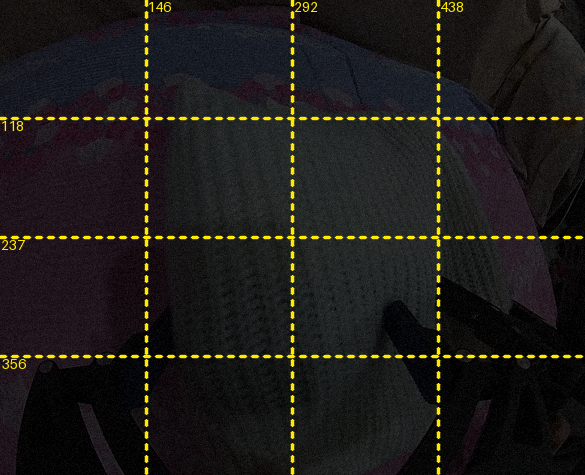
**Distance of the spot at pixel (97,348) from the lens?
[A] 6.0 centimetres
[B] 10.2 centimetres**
[B]

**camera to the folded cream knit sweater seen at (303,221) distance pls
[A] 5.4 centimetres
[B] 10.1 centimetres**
[B]

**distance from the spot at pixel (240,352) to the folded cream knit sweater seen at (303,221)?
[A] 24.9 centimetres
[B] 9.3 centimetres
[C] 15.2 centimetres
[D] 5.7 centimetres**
[D]

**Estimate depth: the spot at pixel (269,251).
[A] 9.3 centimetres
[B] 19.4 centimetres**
[A]

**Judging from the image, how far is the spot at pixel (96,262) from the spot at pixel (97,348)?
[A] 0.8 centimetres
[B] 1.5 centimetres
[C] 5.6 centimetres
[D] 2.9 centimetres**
[C]

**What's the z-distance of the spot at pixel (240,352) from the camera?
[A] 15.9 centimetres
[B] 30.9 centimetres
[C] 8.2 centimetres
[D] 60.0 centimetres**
[C]

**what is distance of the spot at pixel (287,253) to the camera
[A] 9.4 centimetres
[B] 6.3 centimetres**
[A]

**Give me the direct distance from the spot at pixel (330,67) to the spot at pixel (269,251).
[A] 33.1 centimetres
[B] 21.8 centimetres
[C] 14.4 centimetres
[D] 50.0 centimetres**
[A]

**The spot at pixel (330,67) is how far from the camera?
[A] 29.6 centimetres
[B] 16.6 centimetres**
[A]

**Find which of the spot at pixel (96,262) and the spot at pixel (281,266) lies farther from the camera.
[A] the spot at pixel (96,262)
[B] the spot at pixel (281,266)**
[A]

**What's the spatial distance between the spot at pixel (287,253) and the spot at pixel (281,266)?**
0.6 centimetres

